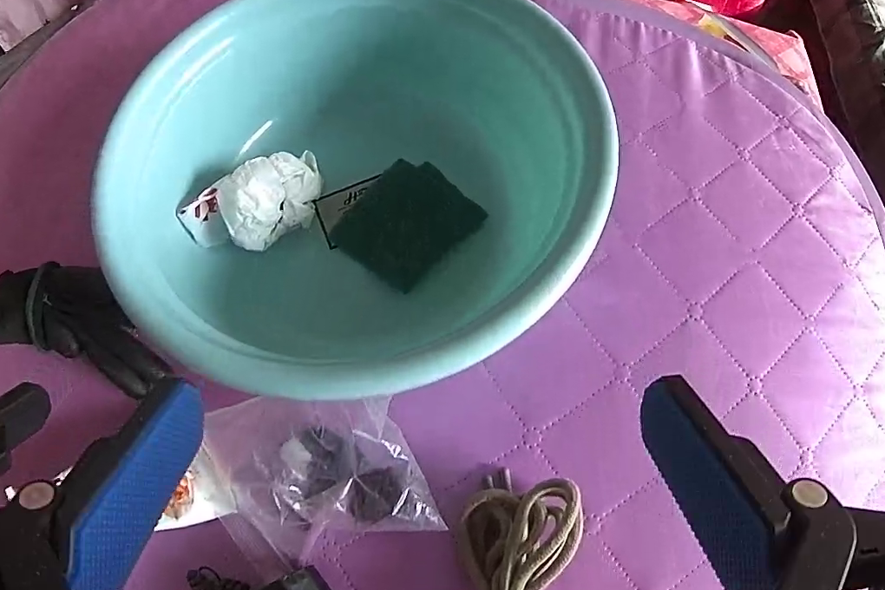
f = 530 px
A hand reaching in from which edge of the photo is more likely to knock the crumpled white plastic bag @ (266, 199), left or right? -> left
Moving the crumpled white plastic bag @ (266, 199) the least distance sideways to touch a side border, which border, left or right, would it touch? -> left
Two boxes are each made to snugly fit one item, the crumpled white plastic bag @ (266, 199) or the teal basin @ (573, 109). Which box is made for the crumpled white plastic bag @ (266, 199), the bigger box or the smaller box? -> the smaller box
